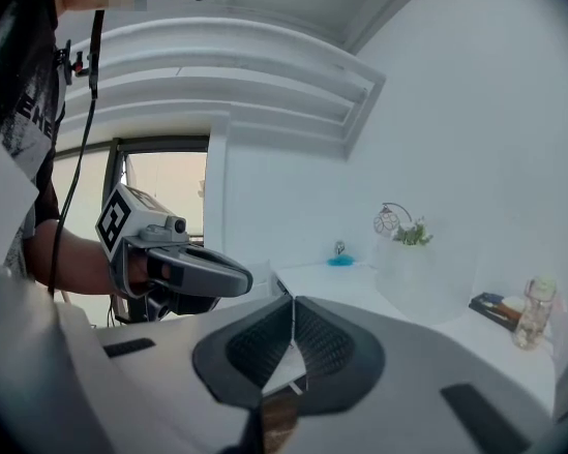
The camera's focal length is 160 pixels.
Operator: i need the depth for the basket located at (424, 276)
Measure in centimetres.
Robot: 50.8
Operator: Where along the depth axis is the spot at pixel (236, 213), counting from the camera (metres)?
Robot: 0.945
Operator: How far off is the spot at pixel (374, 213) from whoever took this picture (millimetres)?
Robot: 917
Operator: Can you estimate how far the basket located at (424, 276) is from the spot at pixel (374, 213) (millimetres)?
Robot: 508
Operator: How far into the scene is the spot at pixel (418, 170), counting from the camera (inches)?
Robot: 23.5
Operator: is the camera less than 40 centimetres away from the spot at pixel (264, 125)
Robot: No.
